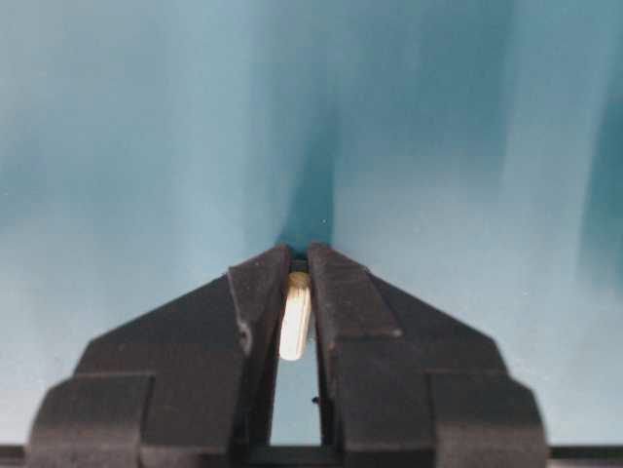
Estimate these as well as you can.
Where in the image do you see the rod, and how far from the camera (in cm)? -> (296,313), 17.4 centimetres
The point at (556,45) vs the point at (617,386): is the first one farther from the camera? Write 1 for yes and 0 for no. -> 0
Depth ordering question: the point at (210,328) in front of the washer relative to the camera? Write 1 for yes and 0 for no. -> No washer in view, so I can't say.
